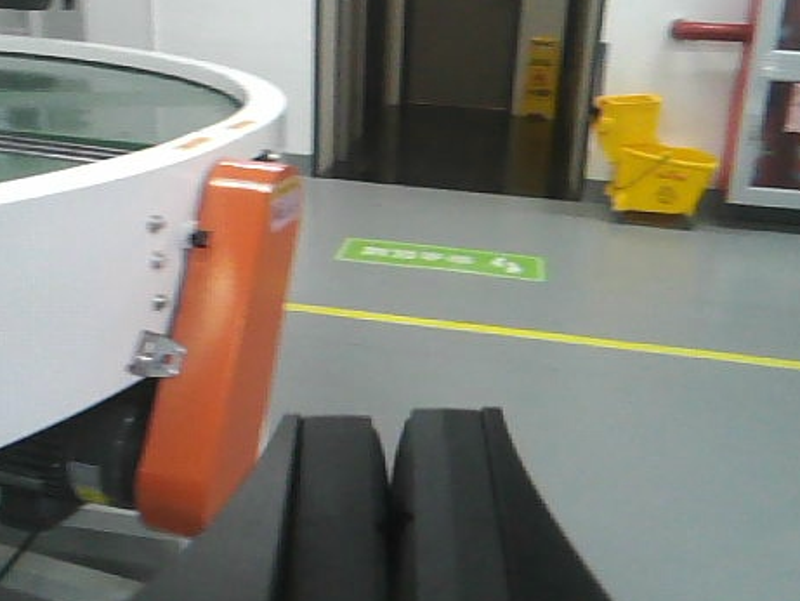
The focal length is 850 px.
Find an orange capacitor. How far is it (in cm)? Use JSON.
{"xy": [207, 419], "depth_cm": 89.9}
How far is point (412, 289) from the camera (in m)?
2.84
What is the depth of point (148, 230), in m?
0.89
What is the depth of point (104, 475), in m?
0.92
